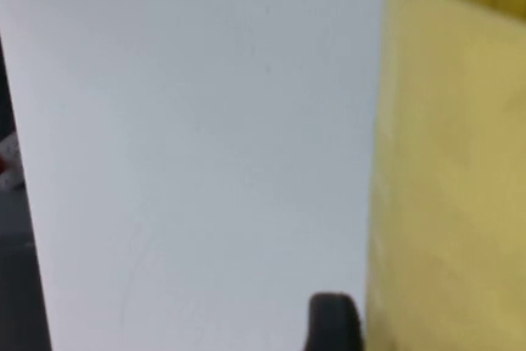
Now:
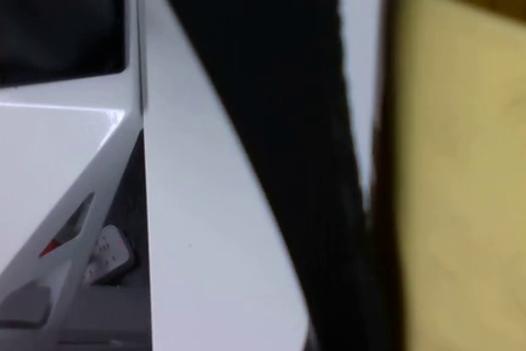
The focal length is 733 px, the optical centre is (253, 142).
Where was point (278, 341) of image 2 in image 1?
[182, 198]
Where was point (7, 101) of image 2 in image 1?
out of view
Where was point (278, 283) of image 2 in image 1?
[175, 133]
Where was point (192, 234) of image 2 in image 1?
[67, 91]
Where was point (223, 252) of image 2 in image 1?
[106, 108]
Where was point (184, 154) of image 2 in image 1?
out of view
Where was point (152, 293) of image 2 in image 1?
[28, 165]
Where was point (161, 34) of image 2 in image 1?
out of view
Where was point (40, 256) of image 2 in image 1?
out of view
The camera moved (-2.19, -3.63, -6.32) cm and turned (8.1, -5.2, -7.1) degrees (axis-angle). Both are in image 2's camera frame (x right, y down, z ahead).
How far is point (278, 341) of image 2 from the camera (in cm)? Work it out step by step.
Match in image 1: (182, 198)
Lens distortion: small
Corrected for the turn = (182, 198) rotated by (-8.1, 5.2, 7.1) degrees = (235, 298)
Shift in x = 235 - 278 = -43 px
Pixels from centre = 235 - 253 = -18 px
Depth = (focal length * move right - pixels from centre * move ahead) / shift = (733 * (-2.19) - (-18) * (-6.32)) / (-43) = (-1605.27 - 113.76) / (-43) = -1719.03 / (-43) = 40.0 cm
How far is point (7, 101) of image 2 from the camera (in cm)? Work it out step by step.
Match in image 1: out of view, so can't triangulate
Depth by eye: about 46.9 cm
